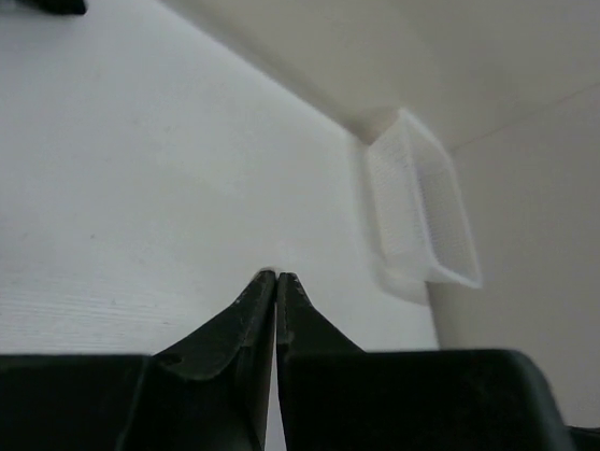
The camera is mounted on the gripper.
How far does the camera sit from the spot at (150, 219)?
440 mm

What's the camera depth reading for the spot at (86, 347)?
350 mm

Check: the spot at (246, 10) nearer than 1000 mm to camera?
yes

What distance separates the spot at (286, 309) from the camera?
104 mm

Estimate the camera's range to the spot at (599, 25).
692 mm

